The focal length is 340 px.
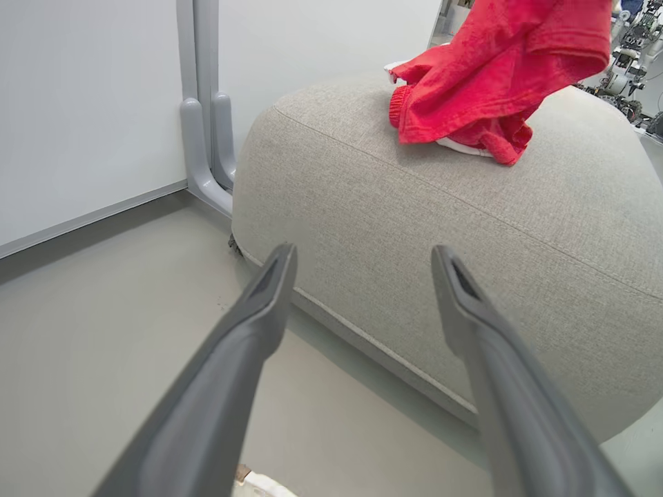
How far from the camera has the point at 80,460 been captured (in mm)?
378

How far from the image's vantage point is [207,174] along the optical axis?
68.0cm

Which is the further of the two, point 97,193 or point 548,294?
point 97,193

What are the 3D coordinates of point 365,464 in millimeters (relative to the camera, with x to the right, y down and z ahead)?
(44, 272, 425)

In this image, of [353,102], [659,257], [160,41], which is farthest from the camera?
[160,41]

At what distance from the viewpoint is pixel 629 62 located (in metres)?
2.411

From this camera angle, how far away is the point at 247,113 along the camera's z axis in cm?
72.5

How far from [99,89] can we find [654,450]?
1.004 m

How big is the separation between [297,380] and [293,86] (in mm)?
645

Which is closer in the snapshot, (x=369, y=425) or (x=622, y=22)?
(x=369, y=425)

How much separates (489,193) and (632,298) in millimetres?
149

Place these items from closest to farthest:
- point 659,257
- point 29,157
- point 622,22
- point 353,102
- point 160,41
point 659,257
point 353,102
point 29,157
point 160,41
point 622,22

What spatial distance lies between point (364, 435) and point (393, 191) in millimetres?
328

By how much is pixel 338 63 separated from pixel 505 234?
0.756m

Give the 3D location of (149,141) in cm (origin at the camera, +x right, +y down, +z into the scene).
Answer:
(-30.7, -18.3, 57.9)

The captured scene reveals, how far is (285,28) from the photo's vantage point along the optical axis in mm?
678

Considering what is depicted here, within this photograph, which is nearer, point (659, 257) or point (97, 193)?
point (659, 257)

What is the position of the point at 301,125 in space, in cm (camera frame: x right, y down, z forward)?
(-3.4, -14.4, 38.9)

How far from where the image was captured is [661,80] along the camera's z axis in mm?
2509

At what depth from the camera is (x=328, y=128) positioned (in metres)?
0.377

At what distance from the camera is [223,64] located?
0.617 meters

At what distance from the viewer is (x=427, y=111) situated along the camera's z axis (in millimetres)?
318

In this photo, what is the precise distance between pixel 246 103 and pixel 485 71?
538 mm
